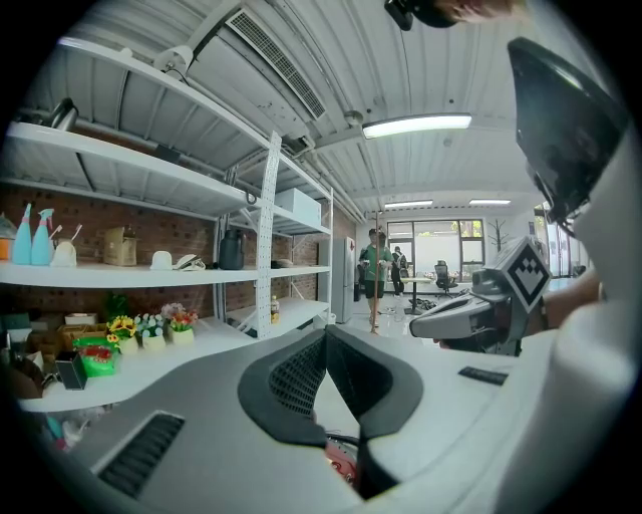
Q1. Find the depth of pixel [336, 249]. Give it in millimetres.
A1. Maybe 2566mm.

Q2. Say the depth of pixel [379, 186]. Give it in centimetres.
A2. Around 335.5cm.

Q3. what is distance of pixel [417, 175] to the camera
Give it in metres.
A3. It's 2.686m away.

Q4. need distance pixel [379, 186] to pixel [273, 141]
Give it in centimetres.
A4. 313.9cm

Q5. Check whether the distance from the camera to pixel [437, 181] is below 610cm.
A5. yes

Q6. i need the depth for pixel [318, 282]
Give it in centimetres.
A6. It's roughly 273.9cm from the lens.

